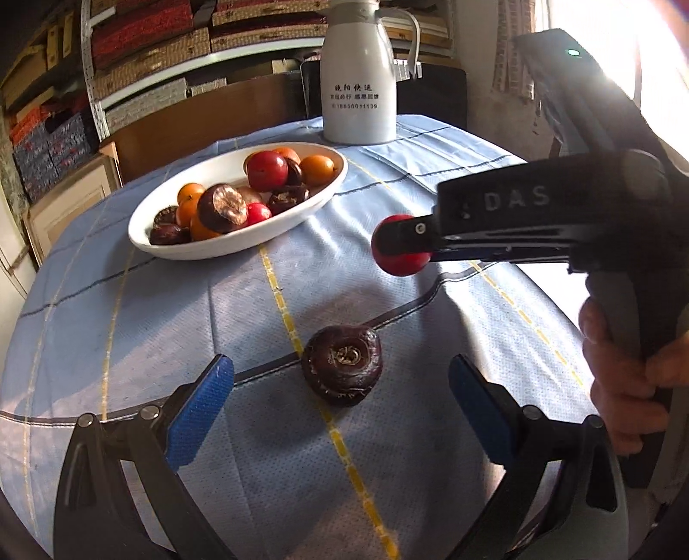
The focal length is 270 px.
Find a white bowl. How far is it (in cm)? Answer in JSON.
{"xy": [223, 168], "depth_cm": 33.9}
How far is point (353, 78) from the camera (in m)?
0.339
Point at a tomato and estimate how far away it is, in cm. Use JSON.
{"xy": [266, 168], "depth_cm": 21.7}
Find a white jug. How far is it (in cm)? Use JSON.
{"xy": [357, 66], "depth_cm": 32.7}
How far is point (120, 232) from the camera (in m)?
0.284
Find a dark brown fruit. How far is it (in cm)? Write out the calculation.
Location: (340, 358)
Endpoints: (301, 366), (382, 366)
Size in pixels = 382 - 301 = 81 px
True size ~ 4.1 cm
Depth = focal length * true size / size in pixels = 270 * 4.1 / 81 = 13.7 cm
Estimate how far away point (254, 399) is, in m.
0.133
